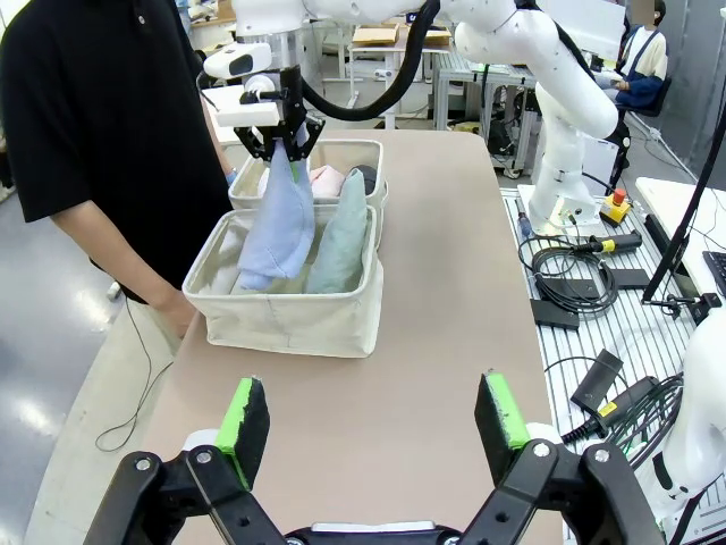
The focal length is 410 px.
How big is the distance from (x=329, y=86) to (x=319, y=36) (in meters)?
0.837

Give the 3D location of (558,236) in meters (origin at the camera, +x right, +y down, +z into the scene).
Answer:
(0.529, -0.108, 1.014)

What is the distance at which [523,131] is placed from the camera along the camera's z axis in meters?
2.358

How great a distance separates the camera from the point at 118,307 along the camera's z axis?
6.437 ft

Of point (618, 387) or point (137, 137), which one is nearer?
point (137, 137)

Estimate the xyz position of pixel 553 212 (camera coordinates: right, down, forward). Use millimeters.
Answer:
(518, -173, 1022)

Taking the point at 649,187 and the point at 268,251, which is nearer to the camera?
the point at 268,251

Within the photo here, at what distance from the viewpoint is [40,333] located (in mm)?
1832

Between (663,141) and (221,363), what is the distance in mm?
4317

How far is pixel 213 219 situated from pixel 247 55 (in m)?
0.473

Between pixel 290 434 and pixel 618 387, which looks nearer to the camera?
pixel 290 434

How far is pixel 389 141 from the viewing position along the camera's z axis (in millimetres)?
1126

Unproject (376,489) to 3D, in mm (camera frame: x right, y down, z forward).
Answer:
(19, 272, 478)

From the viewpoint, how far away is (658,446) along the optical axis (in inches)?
17.63

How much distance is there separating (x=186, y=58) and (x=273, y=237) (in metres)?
0.474

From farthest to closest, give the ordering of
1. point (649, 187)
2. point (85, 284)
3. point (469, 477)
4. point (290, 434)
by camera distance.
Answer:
1. point (85, 284)
2. point (649, 187)
3. point (290, 434)
4. point (469, 477)

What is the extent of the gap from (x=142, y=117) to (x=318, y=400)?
544 mm

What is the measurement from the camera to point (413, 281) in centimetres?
73.4

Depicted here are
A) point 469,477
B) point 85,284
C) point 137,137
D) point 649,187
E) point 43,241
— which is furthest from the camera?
point 43,241

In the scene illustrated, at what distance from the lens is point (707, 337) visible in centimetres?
36.0

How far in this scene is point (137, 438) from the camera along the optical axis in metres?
1.401

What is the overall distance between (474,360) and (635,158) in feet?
11.134

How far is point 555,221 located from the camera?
1027mm
